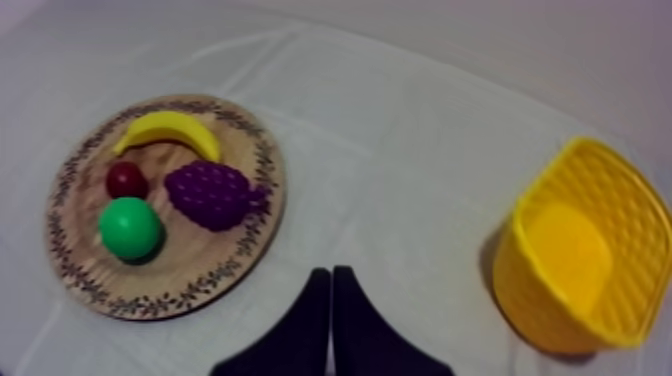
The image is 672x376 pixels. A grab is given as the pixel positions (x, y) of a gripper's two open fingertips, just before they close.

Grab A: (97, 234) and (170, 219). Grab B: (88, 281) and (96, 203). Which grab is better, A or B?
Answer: A

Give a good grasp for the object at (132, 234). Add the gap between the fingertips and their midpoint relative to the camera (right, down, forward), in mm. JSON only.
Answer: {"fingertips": [[103, 260], [163, 206]], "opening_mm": 83, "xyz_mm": [-211, 43, 340]}

